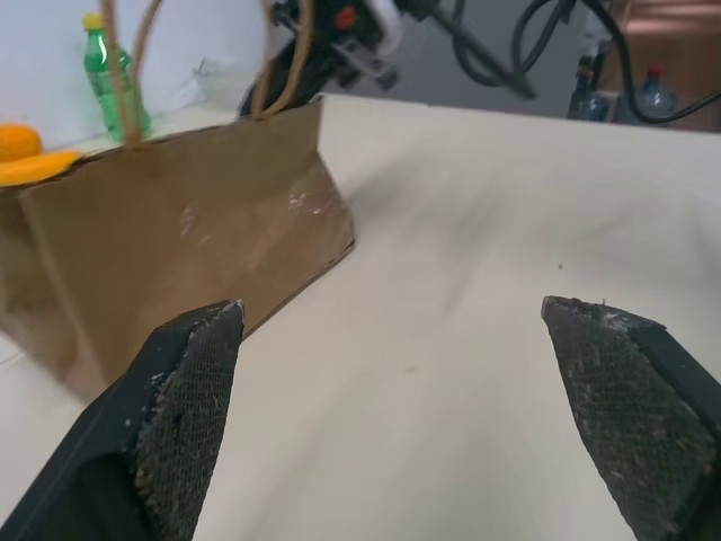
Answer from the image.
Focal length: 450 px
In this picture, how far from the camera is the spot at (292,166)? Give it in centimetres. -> 29.7 centimetres
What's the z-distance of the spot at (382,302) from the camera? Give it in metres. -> 0.297 metres
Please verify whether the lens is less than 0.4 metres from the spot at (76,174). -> yes
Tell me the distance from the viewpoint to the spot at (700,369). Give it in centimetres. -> 6.6 centimetres
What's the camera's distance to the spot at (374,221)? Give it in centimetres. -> 38.4 centimetres
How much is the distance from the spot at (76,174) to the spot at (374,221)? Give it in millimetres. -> 239 millimetres
